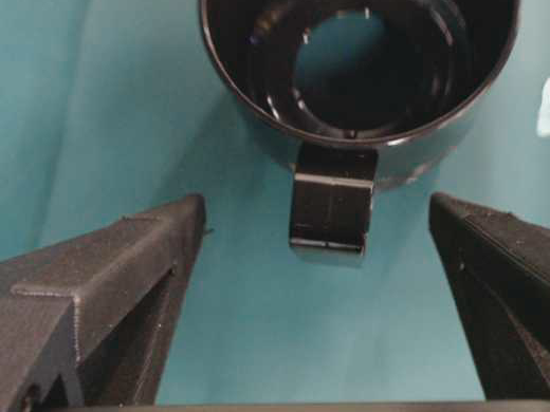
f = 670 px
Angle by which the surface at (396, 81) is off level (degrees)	2
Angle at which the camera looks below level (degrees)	77
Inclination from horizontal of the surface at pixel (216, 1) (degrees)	88
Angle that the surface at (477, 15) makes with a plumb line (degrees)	10
